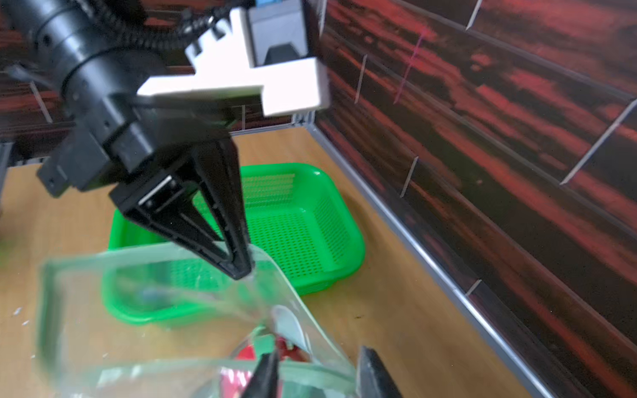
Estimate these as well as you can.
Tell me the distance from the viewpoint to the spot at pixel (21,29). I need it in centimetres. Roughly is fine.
Maybe 14 centimetres.
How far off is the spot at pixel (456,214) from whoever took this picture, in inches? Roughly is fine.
Its depth is about 21 inches.
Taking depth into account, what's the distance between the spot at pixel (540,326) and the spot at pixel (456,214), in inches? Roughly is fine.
Just about 8 inches.
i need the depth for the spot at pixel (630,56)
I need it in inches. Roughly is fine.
Roughly 12 inches from the viewpoint.
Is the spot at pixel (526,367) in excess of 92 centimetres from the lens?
no
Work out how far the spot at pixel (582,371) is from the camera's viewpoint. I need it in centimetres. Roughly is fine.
42 centimetres, roughly.
